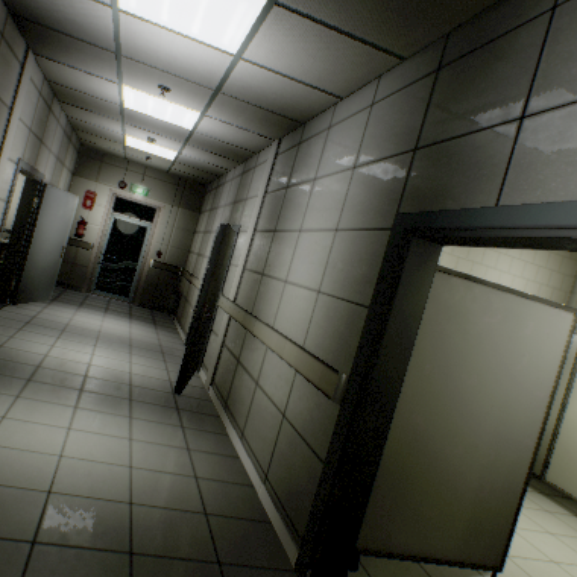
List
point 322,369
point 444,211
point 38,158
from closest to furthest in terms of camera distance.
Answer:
point 444,211 < point 322,369 < point 38,158

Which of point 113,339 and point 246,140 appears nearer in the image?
point 246,140

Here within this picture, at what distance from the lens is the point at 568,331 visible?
3313 millimetres

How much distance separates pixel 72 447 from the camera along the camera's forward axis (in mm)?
3549

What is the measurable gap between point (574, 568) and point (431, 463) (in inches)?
87.1

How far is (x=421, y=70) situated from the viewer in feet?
10.2

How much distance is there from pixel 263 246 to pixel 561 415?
159 inches

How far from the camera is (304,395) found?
348 cm

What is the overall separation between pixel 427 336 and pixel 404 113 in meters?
1.43

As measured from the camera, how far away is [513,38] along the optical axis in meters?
2.35

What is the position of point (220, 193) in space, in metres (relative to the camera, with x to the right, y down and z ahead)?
(-1.35, -1.87, 9.40)

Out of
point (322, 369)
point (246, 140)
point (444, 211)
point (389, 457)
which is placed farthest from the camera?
point (246, 140)

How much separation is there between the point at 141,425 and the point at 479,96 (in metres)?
3.69

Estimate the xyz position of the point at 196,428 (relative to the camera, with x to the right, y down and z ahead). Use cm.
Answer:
(-91, 136, 471)

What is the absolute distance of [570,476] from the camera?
573cm

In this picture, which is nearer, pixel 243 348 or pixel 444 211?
pixel 444 211

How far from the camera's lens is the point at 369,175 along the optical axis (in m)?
3.42

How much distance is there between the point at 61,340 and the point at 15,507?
4086mm

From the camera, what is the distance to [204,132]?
669 cm

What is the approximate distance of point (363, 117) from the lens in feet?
12.4

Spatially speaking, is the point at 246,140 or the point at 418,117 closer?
the point at 418,117

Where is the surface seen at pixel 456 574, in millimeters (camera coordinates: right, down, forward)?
(1145, 1974, 3497)

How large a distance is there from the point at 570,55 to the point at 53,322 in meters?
7.27
